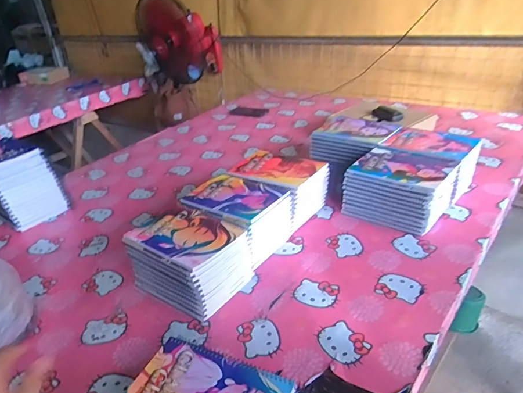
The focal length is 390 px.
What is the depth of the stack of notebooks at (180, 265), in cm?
76.7
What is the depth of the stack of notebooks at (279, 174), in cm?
96.3
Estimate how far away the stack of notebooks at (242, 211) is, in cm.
87.1
